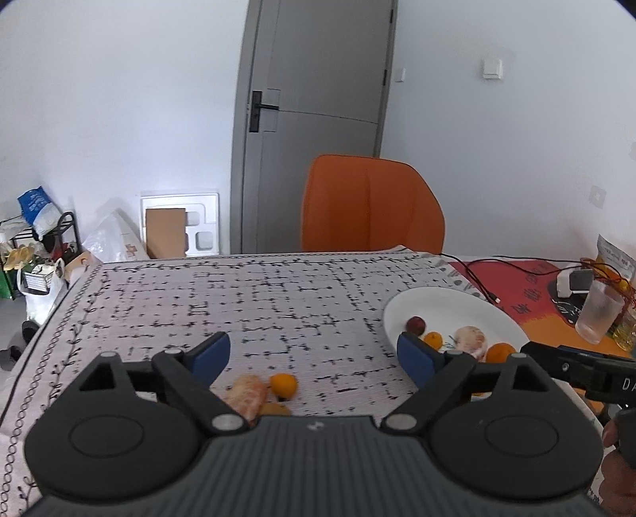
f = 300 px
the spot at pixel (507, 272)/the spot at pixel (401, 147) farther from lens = The spot at pixel (401, 147)
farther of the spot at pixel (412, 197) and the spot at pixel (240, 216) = The spot at pixel (240, 216)
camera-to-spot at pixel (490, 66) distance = 31.2 inches
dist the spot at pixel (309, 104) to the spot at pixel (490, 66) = 39.0 inches
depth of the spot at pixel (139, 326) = 12.0 inches
